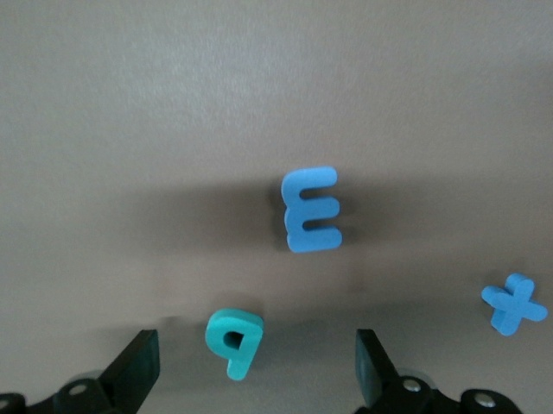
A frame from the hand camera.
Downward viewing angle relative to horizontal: 79°
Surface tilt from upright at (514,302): 83°
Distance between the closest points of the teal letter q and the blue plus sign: 10.7 centimeters
